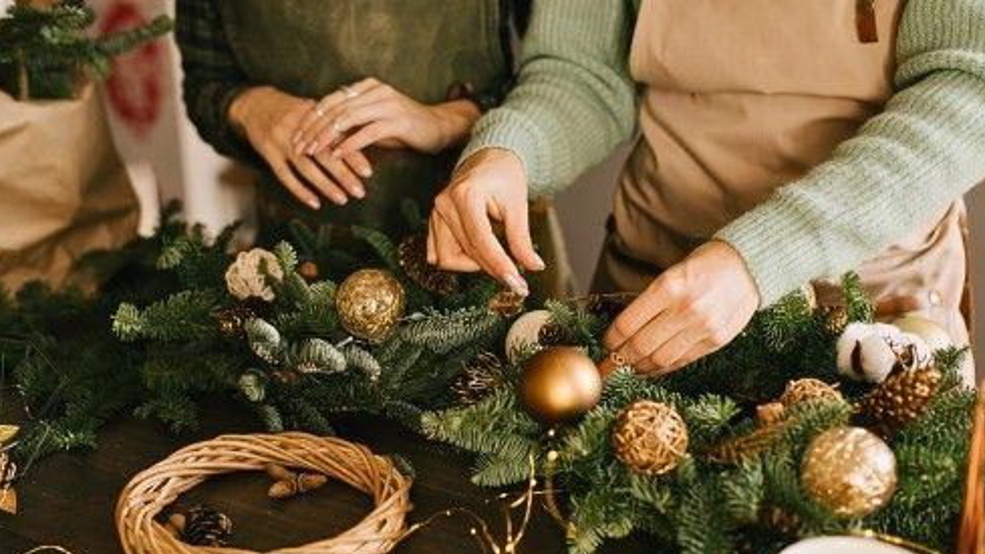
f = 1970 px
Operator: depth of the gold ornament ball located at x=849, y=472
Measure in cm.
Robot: 132 cm.
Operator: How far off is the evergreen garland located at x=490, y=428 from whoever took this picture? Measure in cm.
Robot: 150 cm.
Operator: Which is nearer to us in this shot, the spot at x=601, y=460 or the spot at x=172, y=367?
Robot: The spot at x=601, y=460.
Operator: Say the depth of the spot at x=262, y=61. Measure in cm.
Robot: 201 cm.
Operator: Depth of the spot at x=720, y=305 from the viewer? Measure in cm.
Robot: 150 cm.
